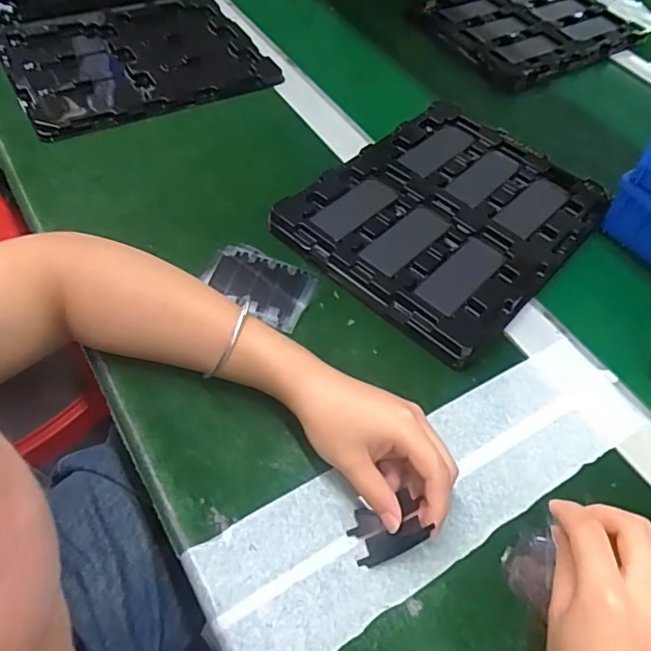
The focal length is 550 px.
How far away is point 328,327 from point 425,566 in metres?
0.19

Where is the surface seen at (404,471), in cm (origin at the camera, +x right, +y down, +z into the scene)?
(5.3, 9.8, 37.1)

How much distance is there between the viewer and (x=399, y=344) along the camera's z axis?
1.452ft

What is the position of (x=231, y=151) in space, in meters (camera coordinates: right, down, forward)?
(-0.099, -0.183, 0.571)

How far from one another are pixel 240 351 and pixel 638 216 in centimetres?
38.6

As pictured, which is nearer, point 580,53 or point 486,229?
point 486,229

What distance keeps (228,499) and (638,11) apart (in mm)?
937

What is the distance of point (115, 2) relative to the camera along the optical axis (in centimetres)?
69.6

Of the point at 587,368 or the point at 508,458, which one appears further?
the point at 587,368

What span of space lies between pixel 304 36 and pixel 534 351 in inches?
25.48

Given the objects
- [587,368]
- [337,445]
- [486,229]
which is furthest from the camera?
[486,229]

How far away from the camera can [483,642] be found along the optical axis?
326 mm

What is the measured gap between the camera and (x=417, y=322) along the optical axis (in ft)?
1.44

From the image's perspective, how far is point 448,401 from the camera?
0.42 metres

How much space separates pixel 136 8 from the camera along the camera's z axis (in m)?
0.70

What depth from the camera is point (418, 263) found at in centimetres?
47.0

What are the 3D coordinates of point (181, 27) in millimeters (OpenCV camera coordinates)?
(-186, -384, 700)

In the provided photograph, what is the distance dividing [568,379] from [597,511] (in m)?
0.14

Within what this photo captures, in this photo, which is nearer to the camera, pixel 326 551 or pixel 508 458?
pixel 326 551

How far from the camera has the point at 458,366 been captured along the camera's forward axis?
16.97 inches

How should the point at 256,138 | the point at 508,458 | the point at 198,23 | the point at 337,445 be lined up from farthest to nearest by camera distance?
the point at 198,23, the point at 256,138, the point at 508,458, the point at 337,445

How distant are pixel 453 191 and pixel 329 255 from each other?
15.4cm

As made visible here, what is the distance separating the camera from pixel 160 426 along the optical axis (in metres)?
0.38
